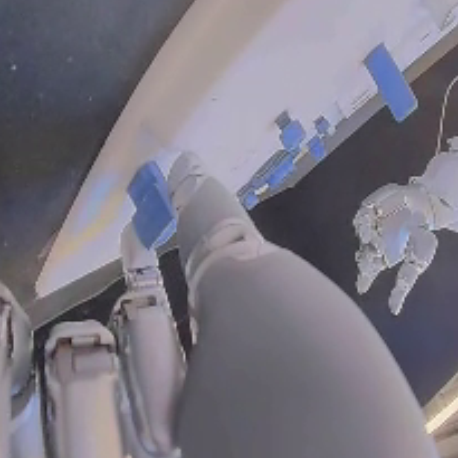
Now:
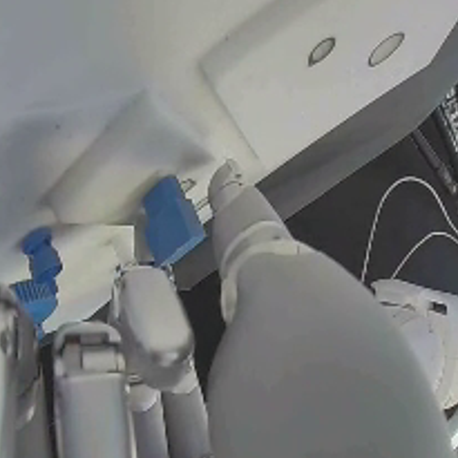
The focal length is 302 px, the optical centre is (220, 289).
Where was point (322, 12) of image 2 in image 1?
[427, 25]
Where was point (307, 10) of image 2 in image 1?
[423, 27]
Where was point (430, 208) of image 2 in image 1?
out of view
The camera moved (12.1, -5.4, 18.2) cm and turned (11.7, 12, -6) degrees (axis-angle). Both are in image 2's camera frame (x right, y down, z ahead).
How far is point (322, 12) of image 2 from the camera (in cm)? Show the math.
In image 1: (427, 25)
Lens distortion: too large to triangulate
Depth by eye ≈ 7.7 cm
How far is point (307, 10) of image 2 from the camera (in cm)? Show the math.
In image 1: (423, 27)
Lens distortion: too large to triangulate
Depth by eye ≈ 7.3 cm
